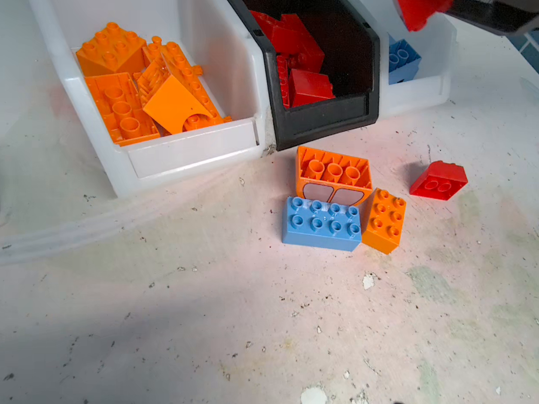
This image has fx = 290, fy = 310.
Which way should a wrist camera swing, right or left, to re-center its view from the blue brick at pixel <319, 223> to the red lego at pixel <442, 180>?
Answer:
Right
Splitting the picture with one vertical line so the blue brick at pixel <319, 223> and the red lego at pixel <442, 180> land on different sides, which side gets the blue brick at pixel <319, 223>: right or left?
Answer:
Left
